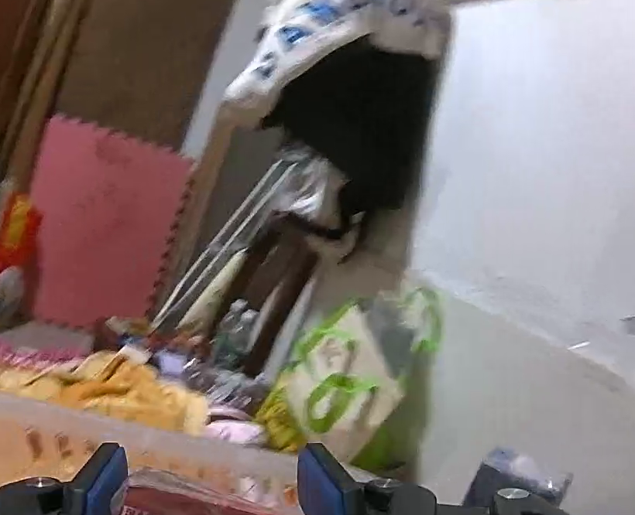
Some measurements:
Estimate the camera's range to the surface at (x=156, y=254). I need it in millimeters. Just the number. 2688
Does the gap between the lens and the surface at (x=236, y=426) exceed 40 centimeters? yes
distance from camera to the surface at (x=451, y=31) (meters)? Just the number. 1.380
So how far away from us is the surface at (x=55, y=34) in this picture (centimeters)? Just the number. 223.1
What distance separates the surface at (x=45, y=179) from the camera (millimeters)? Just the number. 2378
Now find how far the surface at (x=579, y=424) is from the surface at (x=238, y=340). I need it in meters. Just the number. 1.019
